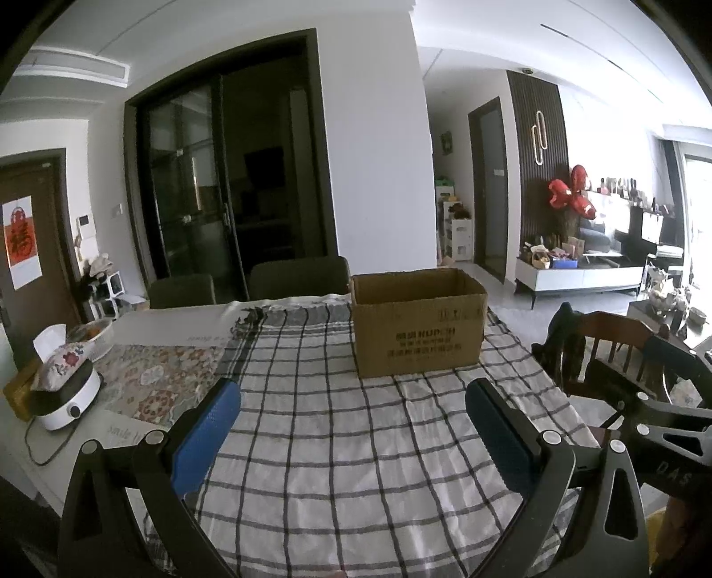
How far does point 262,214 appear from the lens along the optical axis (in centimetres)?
169.1

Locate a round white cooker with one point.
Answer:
(70, 404)

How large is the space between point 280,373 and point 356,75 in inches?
62.74

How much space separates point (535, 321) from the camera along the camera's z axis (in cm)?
192.5

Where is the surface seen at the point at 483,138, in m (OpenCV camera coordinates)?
(1.648, -2.076, 2.727)

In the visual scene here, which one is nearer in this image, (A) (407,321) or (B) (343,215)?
(A) (407,321)

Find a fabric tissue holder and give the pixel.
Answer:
(60, 363)

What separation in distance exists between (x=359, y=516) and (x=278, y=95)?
79.73 inches

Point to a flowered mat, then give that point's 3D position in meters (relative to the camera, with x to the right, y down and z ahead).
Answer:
(156, 378), at (-0.468, 0.182, 0.511)

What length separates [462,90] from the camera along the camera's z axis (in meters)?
2.42

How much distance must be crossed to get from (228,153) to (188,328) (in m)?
1.33

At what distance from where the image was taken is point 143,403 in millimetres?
425

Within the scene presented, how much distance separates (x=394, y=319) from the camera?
43.4 cm

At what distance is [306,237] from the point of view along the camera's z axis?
1.75 metres

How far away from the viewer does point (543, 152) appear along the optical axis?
6.101 feet

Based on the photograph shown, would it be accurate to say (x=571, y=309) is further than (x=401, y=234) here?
No

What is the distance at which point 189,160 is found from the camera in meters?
1.46

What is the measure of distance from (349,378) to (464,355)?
21.8 cm

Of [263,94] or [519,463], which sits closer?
[519,463]

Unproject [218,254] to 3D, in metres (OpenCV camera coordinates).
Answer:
(-0.943, -0.338, 1.735)
